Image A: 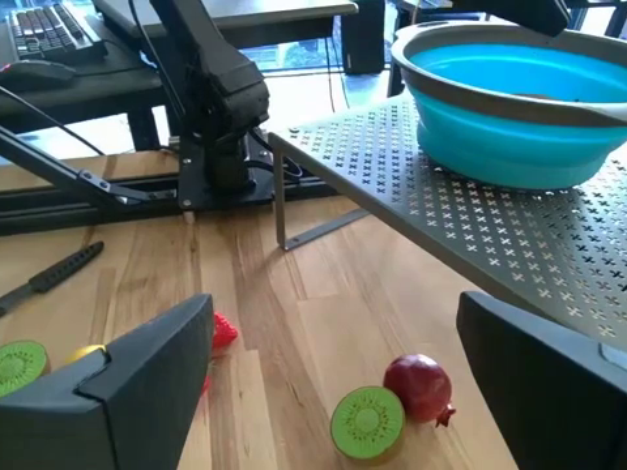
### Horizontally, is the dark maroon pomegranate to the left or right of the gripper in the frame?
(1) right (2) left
(1) right

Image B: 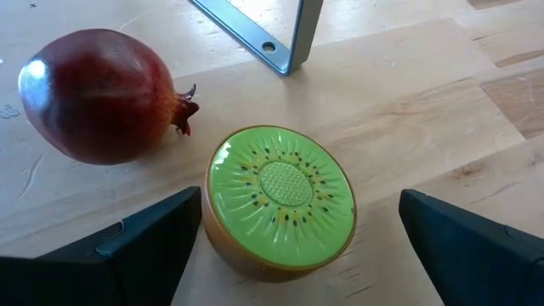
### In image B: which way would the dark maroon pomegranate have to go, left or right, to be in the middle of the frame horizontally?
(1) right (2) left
(1) right

